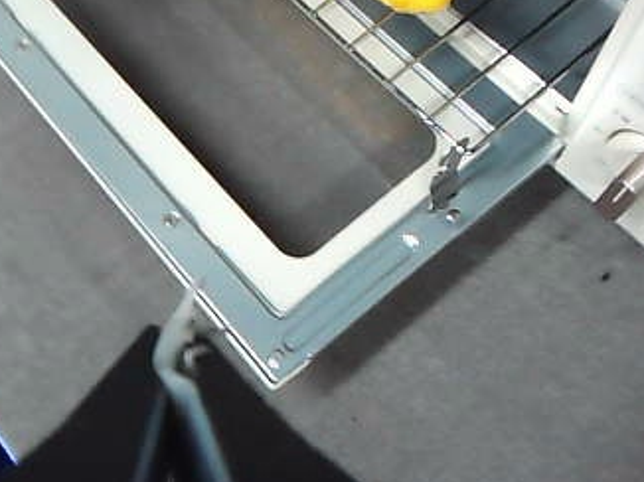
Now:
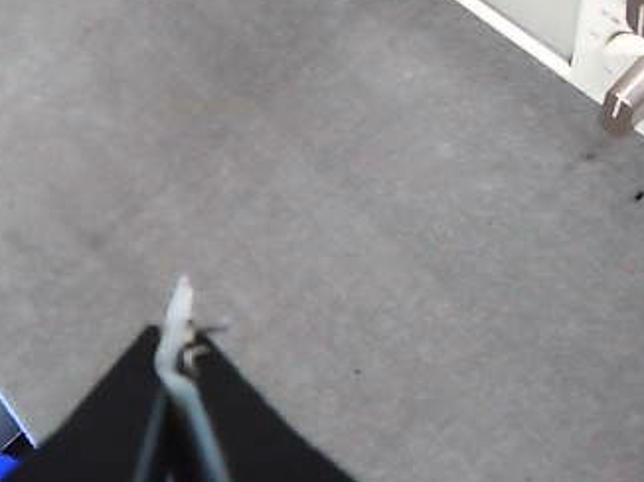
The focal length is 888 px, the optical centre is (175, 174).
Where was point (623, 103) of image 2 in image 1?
[628, 190]
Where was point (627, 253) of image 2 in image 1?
[597, 326]
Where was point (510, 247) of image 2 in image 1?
[496, 313]
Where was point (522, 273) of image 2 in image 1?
[506, 337]
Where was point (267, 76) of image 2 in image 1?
[274, 134]
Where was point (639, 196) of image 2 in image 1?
[605, 277]
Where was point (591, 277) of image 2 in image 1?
[566, 345]
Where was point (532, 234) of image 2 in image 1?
[515, 302]
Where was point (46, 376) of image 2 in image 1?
[40, 406]
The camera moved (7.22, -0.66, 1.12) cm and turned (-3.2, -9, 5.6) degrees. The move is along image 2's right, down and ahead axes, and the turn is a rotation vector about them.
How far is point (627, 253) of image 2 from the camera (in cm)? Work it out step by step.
Match in image 1: (597, 326)
Lens distortion: small
Corrected for the turn = (597, 326) rotated by (3.2, 9, -5.6) degrees = (791, 235)
Parallax in x = 791 - 627 = 164 px
Pixels from centre = 791 - 175 = 616 px
Depth = (focal length * move right - pixels from centre * move ahead) / parallax = (888 * 7.22 - 616 * 1.12) / 164 = (6411.36 - 689.92) / 164 = 5721.44 / 164 = 34.9 cm
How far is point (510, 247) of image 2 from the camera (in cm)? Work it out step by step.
Match in image 1: (496, 313)
Lens distortion: small
Corrected for the turn = (496, 313) rotated by (3.2, 9, -5.6) degrees = (673, 230)
Parallax in x = 673 - 510 = 163 px
Pixels from centre = 673 - 175 = 498 px
Depth = (focal length * move right - pixels from centre * move ahead) / parallax = (888 * 7.22 - 498 * 1.12) / 163 = (6411.36 - 557.76) / 163 = 5853.6 / 163 = 35.9 cm
